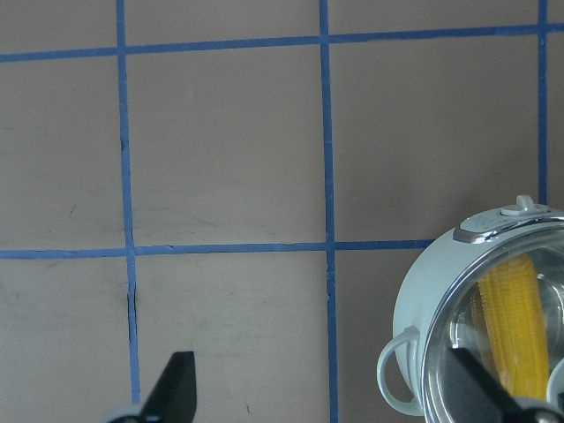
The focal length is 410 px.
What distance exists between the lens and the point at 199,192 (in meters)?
0.487

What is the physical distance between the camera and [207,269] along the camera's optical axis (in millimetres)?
490

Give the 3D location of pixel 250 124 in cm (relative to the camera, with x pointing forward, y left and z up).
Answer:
(47.9, 3.7, 10.2)

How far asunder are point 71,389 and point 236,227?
0.292m

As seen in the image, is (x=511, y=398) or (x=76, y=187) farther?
(x=76, y=187)

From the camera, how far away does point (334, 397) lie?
1.594ft

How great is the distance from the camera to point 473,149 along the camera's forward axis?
1.518 feet

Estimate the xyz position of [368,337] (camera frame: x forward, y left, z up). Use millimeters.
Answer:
(480, -102, -149)

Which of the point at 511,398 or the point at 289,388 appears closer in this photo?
the point at 511,398

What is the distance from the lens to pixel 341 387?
48.5 centimetres

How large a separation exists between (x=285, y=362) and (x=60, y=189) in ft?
1.128

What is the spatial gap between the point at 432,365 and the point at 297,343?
0.177 meters

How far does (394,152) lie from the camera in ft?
1.538

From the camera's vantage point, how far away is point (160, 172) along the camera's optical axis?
0.489 meters

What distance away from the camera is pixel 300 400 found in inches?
19.24

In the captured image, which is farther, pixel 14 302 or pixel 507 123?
pixel 14 302

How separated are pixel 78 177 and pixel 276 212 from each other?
0.244 metres

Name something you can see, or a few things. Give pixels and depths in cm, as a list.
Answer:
- pot (415,299): 38.2 cm
